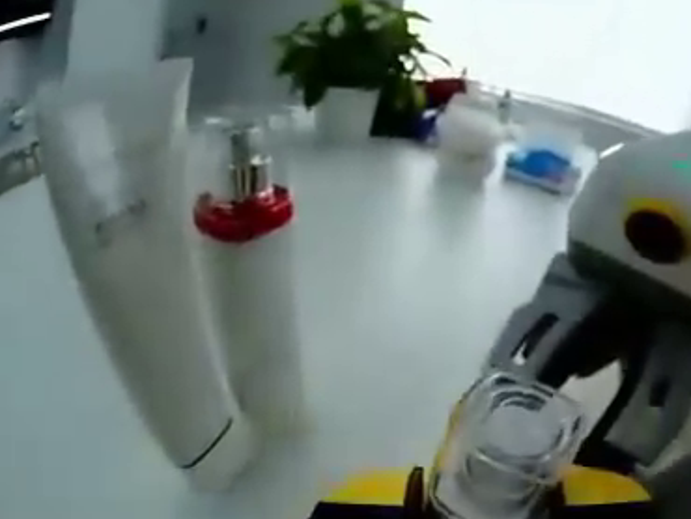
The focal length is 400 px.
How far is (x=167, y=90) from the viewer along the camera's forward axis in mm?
116

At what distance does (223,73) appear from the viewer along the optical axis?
8.808 feet

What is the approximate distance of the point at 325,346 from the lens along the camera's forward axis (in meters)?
0.277

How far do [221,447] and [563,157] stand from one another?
0.732m

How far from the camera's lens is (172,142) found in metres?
0.124

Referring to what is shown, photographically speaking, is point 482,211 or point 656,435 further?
point 482,211

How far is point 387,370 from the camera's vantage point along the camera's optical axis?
0.838 ft

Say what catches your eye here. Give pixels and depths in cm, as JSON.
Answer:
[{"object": "table", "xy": [378, 269], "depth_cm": 37.7}]

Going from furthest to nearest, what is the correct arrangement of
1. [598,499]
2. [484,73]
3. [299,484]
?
[484,73] → [299,484] → [598,499]

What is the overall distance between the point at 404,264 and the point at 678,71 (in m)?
2.064

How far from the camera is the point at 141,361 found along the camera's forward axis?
0.416 ft

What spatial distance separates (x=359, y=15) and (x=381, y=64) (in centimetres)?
15.2

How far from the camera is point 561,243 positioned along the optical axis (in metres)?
0.456

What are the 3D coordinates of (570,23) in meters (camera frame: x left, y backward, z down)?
(-1.054, -1.573, -1.308)

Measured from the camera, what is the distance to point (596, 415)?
206mm

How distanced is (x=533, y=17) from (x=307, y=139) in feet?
5.389

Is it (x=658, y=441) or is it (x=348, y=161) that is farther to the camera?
(x=348, y=161)

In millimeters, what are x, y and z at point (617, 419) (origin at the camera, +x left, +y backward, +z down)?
(-94, -107, 57)
